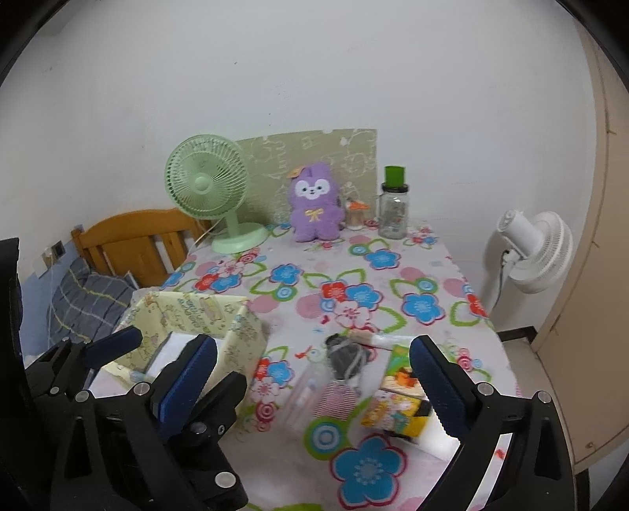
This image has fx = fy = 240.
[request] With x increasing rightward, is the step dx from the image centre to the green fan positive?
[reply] no
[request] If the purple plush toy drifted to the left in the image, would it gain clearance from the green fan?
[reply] no
